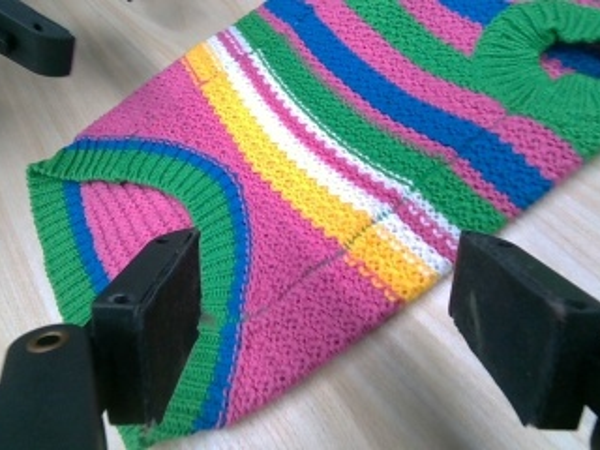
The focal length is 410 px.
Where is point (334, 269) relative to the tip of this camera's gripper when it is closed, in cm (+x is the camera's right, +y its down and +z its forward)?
(0.7, 0.9, 3.0)

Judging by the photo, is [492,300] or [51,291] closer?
[492,300]

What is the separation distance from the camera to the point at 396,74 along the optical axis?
174mm

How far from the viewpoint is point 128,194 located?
0.598 ft

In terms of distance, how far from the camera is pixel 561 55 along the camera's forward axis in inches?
6.59

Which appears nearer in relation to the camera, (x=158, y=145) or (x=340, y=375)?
(x=340, y=375)

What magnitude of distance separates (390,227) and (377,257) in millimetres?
12

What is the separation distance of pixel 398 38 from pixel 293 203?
0.090 meters

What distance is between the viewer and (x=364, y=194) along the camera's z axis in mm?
152

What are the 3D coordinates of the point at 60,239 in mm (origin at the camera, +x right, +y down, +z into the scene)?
(-107, 6, 178)

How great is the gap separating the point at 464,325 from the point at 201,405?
0.087m

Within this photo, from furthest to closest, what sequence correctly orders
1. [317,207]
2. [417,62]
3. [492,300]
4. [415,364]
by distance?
[417,62]
[317,207]
[415,364]
[492,300]

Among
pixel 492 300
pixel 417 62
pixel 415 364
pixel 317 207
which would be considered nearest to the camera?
pixel 492 300

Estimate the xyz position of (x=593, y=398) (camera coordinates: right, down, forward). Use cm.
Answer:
(4.7, 2.8, 6.7)

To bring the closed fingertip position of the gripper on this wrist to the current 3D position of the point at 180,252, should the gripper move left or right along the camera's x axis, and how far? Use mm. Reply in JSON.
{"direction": "left", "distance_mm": 30}

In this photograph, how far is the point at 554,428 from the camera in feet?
0.233

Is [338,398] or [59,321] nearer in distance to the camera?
[338,398]

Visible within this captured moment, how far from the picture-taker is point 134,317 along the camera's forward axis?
0.065m

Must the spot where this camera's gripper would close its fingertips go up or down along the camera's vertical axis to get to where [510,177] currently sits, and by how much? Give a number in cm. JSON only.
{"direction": "up", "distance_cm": 2.3}

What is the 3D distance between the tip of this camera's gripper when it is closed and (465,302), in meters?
0.039

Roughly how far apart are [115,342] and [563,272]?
133mm

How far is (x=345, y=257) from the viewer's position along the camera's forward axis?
14.3 centimetres

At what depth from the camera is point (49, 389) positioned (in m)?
0.053

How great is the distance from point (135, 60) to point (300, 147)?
124 mm

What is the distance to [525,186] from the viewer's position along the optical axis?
0.142 m

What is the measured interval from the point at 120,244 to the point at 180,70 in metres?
0.094

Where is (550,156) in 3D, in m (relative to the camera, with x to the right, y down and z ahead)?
(0.087, -0.024, 0.144)
